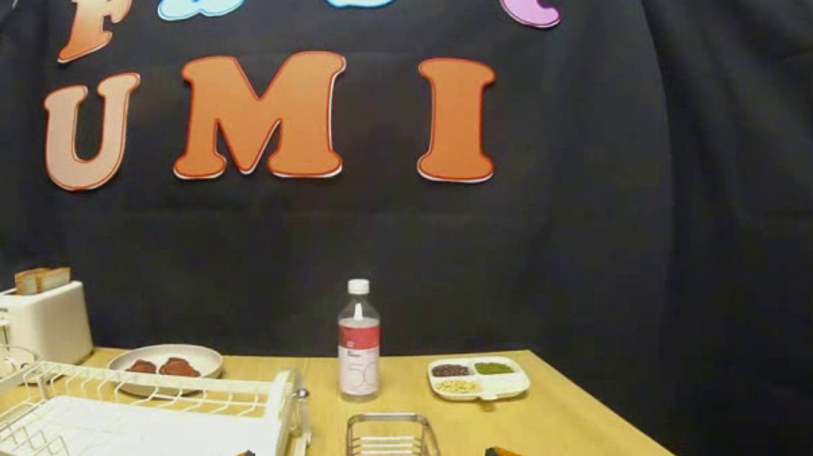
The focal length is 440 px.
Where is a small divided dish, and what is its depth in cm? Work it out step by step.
Location: (478, 375)
Edge pixels: (427, 379), (530, 379)
Size in pixels = 530 − 427 = 103 px
Real size ≈ 15.9 cm
Depth = focal length × real size ÷ size in pixels = 440 × 15.9 ÷ 103 = 67.9 cm
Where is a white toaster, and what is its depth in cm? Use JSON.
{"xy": [37, 321], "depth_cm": 55.6}
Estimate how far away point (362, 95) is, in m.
0.81
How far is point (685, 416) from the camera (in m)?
0.76
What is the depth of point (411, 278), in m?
0.87
